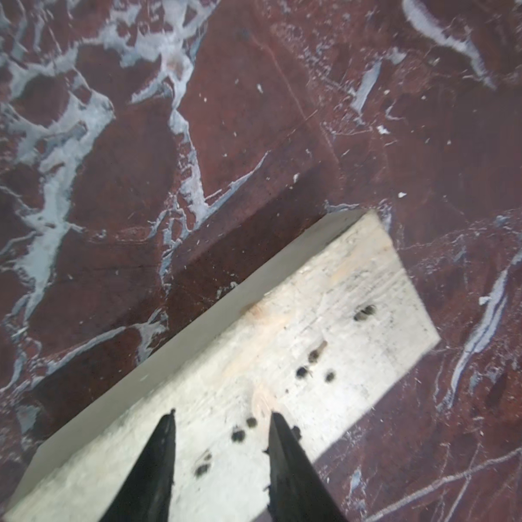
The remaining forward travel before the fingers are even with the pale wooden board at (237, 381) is 0.033 metres.
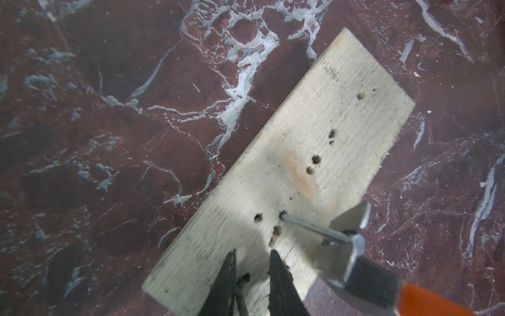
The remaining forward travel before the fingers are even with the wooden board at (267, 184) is 0.026 metres.
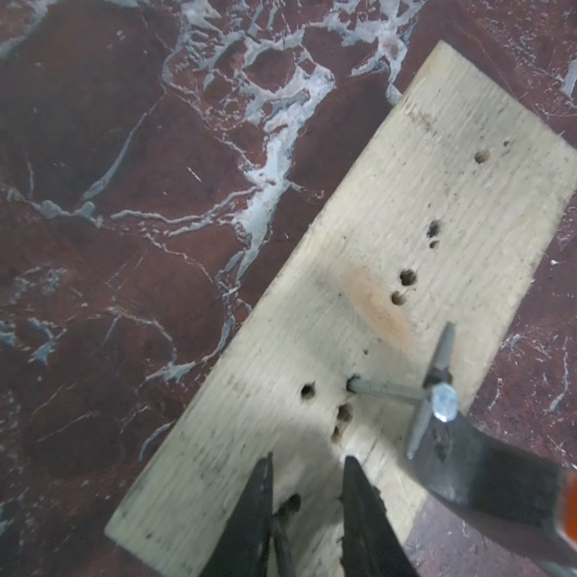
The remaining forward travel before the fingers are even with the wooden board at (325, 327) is 0.029 metres.
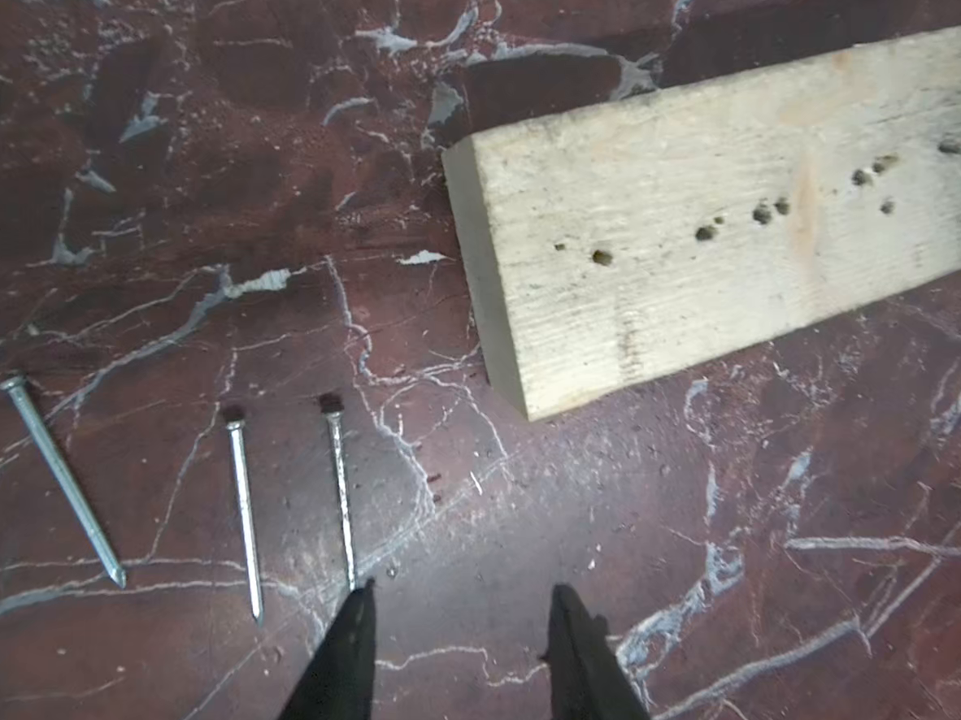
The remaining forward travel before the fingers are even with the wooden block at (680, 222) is 0.097 metres.
